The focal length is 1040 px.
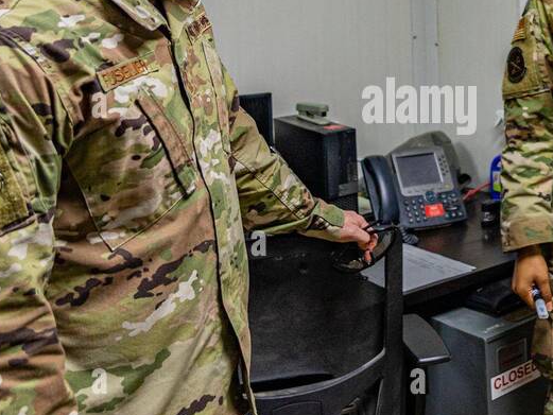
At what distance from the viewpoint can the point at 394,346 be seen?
196 centimetres

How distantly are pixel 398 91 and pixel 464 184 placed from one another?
0.41 metres

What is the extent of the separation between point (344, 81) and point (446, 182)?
1.59 feet

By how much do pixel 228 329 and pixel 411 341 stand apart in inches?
26.4

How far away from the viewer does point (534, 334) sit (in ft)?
7.36

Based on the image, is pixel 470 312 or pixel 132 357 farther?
pixel 470 312

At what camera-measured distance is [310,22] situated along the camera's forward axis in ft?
9.77

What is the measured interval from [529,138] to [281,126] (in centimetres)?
83

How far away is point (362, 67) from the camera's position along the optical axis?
3.11m

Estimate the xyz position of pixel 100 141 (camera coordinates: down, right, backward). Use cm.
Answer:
(-8, -21, -132)

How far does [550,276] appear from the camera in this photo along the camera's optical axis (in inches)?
87.3

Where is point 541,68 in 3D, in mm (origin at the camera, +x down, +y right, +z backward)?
(-296, 564, -2152)

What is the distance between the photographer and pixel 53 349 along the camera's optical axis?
1.21m

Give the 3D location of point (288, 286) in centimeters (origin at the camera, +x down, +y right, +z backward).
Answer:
(14, 2, -186)

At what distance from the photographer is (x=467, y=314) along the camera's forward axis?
2.43 metres

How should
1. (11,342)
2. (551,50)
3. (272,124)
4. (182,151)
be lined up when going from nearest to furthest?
1. (11,342)
2. (182,151)
3. (551,50)
4. (272,124)

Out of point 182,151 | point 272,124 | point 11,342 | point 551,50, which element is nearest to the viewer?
point 11,342

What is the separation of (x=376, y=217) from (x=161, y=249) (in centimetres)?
146

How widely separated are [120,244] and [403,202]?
1.50 m

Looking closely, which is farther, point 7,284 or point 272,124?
point 272,124

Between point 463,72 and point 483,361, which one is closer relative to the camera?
point 483,361

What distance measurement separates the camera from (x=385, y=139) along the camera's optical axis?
3.19m

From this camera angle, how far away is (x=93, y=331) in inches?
53.3
